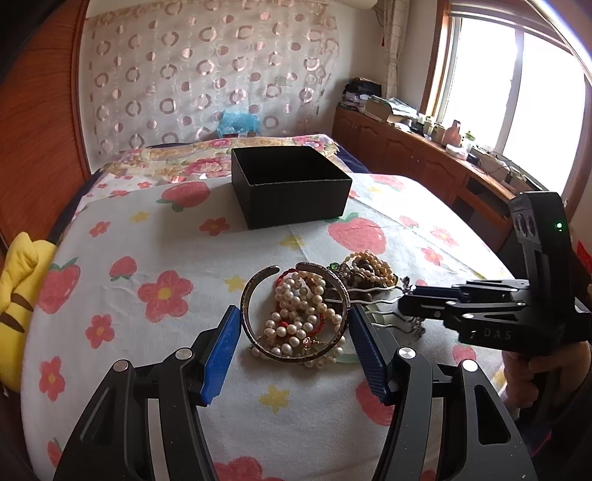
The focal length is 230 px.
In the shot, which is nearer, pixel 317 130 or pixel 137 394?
pixel 137 394

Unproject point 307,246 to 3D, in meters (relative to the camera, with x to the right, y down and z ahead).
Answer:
(0.013, -0.005, 0.247)

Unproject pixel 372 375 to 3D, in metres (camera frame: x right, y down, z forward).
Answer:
(0.030, 0.049, 0.077)

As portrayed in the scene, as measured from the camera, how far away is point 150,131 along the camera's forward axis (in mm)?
1484

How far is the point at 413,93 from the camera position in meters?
1.49

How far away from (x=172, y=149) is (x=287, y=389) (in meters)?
1.40

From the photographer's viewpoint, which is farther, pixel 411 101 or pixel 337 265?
pixel 411 101

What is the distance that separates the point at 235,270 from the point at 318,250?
90 mm

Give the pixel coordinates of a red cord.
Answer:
[279,280]

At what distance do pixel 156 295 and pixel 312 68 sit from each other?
7.306 ft

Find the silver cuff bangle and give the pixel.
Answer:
(296, 315)

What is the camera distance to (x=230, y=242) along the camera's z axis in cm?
23.7

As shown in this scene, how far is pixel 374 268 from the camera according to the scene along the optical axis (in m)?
0.21

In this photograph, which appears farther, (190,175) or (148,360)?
(190,175)

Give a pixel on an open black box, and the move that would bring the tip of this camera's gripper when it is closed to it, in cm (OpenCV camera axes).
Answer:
(291,183), offset (-0.5, -10.6, 10.2)

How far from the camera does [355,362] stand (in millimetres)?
156

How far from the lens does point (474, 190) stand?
0.99 m

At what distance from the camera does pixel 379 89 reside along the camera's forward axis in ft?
5.49

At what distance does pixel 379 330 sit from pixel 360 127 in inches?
82.21

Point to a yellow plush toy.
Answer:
(19,292)

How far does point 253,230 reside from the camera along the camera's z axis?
0.838 ft
